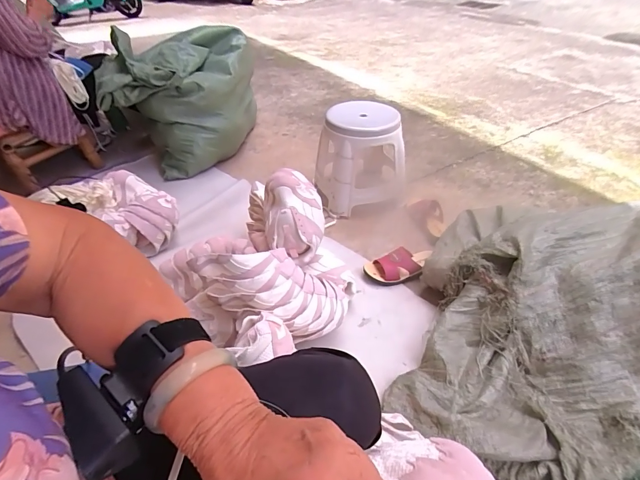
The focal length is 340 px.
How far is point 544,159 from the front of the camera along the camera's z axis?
1.470 meters

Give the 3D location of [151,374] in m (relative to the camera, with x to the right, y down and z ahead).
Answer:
(-0.106, 0.085, 0.214)

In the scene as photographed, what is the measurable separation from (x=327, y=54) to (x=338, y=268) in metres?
2.252

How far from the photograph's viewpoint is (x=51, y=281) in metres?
0.239

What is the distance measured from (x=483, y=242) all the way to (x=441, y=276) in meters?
0.129

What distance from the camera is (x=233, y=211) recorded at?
3.850 ft

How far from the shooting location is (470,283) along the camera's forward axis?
79.5cm

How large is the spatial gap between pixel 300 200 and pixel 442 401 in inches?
20.60

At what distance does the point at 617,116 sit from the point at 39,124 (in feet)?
8.661

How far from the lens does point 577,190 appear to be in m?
1.296

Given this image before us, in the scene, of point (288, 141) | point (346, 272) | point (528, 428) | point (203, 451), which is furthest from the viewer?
point (288, 141)

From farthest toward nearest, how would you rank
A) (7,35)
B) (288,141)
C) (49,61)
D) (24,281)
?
(288,141)
(49,61)
(7,35)
(24,281)

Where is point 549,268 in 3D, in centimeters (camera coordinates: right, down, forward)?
(50.9, 6.2, 75.8)

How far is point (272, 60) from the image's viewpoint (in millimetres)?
2589

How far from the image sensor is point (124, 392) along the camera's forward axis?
0.732 ft

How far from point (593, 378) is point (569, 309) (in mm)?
133

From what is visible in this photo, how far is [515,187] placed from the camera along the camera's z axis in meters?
1.311

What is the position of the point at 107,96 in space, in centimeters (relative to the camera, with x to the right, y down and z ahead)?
(-68.7, -46.7, 110.8)

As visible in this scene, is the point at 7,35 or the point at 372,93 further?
the point at 372,93

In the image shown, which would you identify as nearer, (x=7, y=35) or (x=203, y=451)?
(x=203, y=451)

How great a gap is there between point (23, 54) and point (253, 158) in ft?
2.717

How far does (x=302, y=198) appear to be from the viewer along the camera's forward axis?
81.2 centimetres

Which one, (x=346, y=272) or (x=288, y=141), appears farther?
(x=288, y=141)
